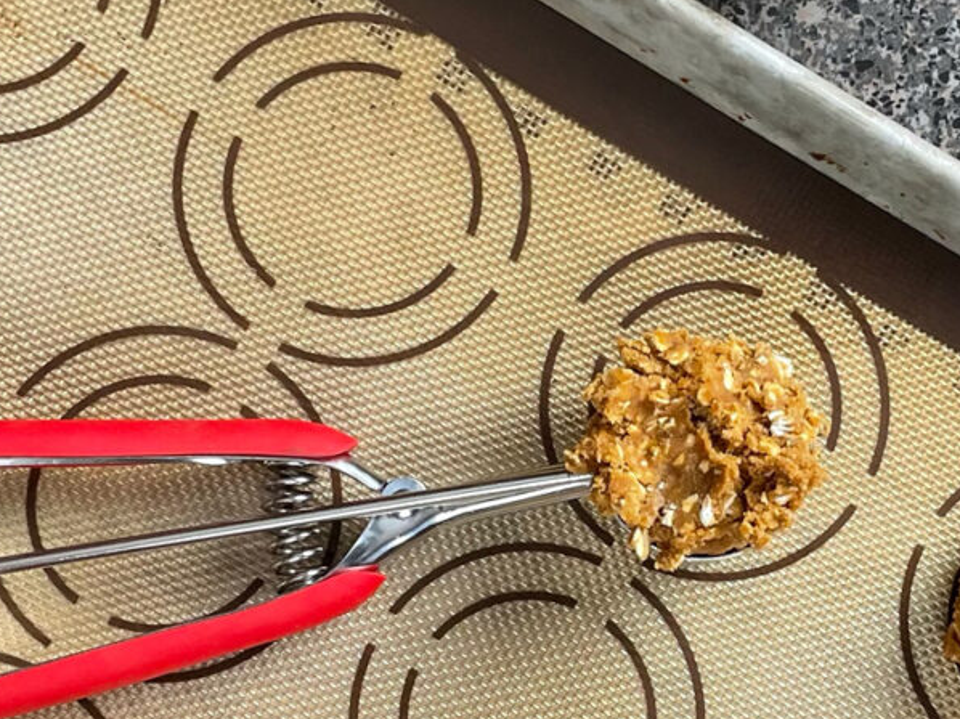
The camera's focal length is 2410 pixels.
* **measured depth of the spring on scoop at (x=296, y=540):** 43.3 cm
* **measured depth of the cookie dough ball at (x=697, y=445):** 41.6 cm
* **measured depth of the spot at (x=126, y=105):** 43.5 cm
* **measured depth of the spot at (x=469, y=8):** 43.6 cm
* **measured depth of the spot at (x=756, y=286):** 43.9 cm
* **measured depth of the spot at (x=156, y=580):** 43.4 cm
